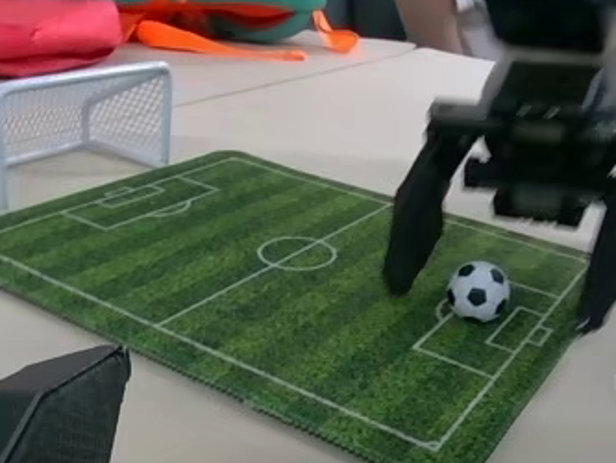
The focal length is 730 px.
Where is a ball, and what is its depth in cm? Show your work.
Position in the image: (478, 289)
Opposite edges: (450, 284), (508, 298)
Size in the image = sqrt((508 - 450)**2 + (298 - 284)**2) = 60 px
Actual size ~ 2.2 cm
Distance = focal length * actual size / size in the image = 730 * 2.2 / 60 = 26.8 cm
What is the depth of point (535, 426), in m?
0.21
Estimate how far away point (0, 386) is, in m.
0.08
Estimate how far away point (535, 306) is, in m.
0.28
